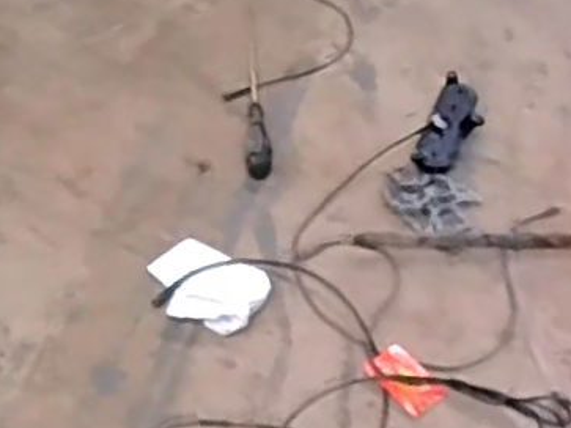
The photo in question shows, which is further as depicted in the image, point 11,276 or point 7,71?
point 7,71

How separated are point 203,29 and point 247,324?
1.493ft

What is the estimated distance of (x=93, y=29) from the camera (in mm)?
1225

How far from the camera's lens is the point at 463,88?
46.64 inches

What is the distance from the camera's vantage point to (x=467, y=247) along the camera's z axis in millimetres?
1051

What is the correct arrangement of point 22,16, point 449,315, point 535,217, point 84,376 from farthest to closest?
point 22,16 → point 535,217 → point 449,315 → point 84,376

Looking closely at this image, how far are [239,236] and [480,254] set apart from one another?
0.249 metres

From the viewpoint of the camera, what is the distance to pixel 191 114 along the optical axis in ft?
3.723

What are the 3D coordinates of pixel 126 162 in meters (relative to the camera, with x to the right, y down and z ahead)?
(-0.172, -0.056, 1.066)

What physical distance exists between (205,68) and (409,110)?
24.9cm

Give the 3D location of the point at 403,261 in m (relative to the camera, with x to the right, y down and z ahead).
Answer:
(0.120, 0.049, 1.030)

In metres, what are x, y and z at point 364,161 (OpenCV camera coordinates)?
(0.088, -0.059, 1.129)

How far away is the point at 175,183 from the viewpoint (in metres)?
1.063

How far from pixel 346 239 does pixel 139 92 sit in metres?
0.309

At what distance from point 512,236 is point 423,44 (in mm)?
327

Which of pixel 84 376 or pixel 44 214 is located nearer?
pixel 84 376

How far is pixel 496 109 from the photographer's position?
1200 mm

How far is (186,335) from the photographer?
941mm

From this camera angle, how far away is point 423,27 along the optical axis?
4.256ft

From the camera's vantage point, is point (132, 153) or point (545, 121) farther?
point (545, 121)

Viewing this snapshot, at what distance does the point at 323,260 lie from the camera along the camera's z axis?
1.016 meters

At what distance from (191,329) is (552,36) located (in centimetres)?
66.9

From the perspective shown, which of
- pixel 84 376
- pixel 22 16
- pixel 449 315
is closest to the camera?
pixel 84 376
